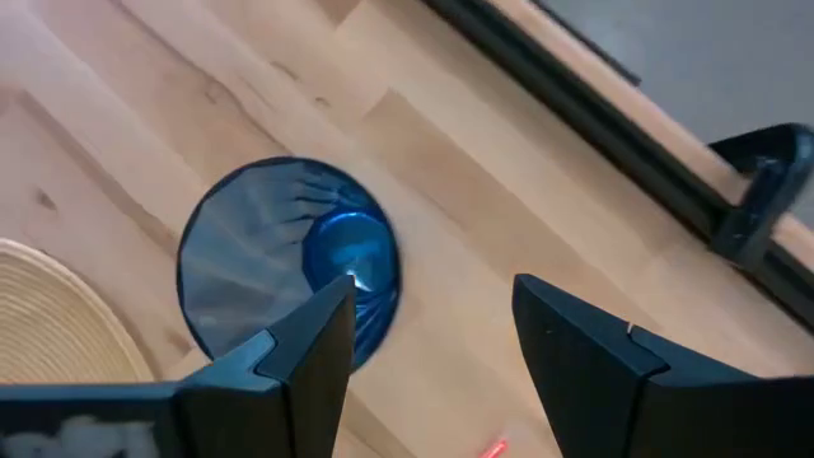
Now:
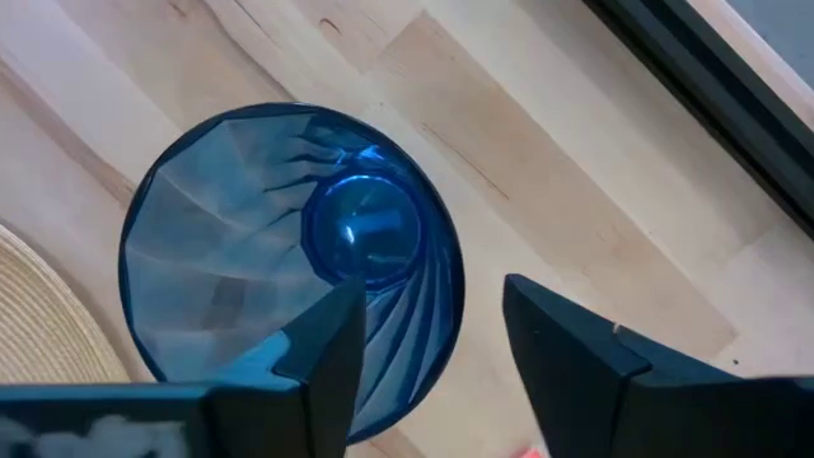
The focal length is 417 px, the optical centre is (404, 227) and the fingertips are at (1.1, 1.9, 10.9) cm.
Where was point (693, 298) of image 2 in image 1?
[621, 300]
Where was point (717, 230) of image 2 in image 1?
[632, 245]
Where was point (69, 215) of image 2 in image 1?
[118, 258]
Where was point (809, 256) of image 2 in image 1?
[707, 262]
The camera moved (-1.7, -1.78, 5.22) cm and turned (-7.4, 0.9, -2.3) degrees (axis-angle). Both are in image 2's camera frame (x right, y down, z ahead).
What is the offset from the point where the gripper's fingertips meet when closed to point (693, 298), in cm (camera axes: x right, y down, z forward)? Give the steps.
In image 1: (621, 300)
Lens distortion: small
Without the rotation = (621, 300) rotated by (7.4, -0.9, 2.3) degrees = (608, 253)
Disparity in x = 608 - 693 = -85 px
Pixels from centre = 608 - 404 = 204 px
Depth = (focal length * move right - pixels from centre * move ahead) / disparity = (417 * (-1.7) - 204 * 5.22) / (-85) = (-708.9 - 1064.88) / (-85) = -1773.78 / (-85) = 20.9 cm
Right of the camera ~ 14.7 cm
Down from the camera ~ 3.6 cm
From the fingertips = (right, down, depth) - fingertips = (14.7, 3.6, 20.9) - (1.1, 1.9, 10.9) = (13.6, 1.7, 10.0) cm
Would the fingertips close on that exact spot? no
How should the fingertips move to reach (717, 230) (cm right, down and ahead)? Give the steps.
In image 1: (632, 245)
Lens distortion: small
Without the rotation = (632, 245) rotated by (7.4, -0.9, 2.3) degrees = (624, 200)
Disparity in x = 624 - 717 = -93 px
Pixels from centre = 624 - 404 = 220 px
Depth = (focal length * move right - pixels from centre * move ahead) / disparity = (417 * (-1.7) - 220 * 5.22) / (-93) = (-708.9 - 1148.4) / (-93) = -1857.3 / (-93) = 20.0 cm
Right of the camera ~ 15.3 cm
Down from the camera ~ 0.2 cm
From the fingertips = (right, down, depth) - fingertips = (15.3, 0.2, 20.0) - (1.1, 1.9, 10.9) = (14.2, -1.7, 9.1) cm
Would the fingertips close on that exact spot? no
